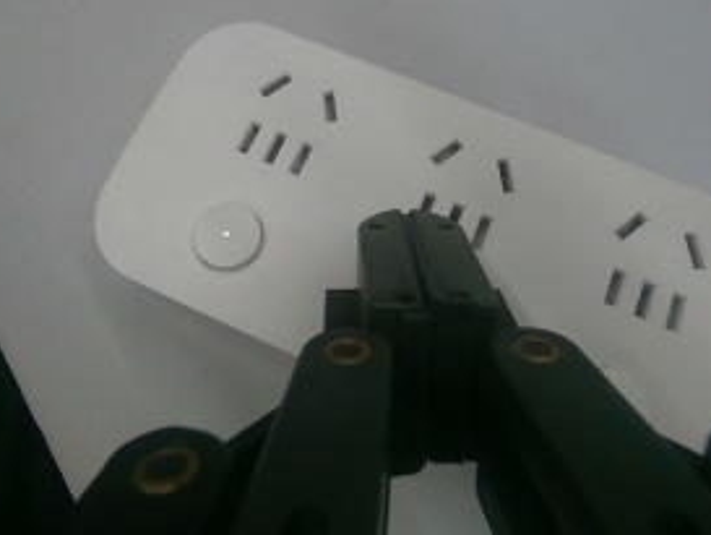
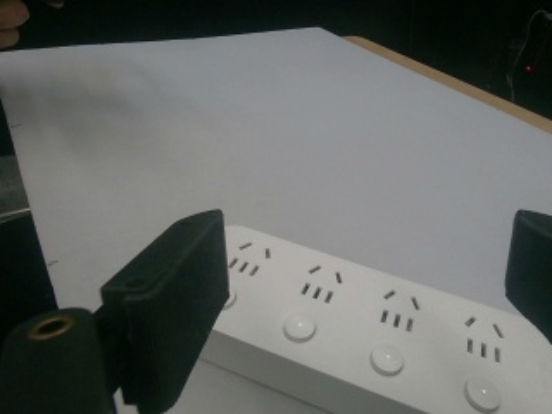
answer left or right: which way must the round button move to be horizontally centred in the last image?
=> left
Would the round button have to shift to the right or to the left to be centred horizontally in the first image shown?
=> right
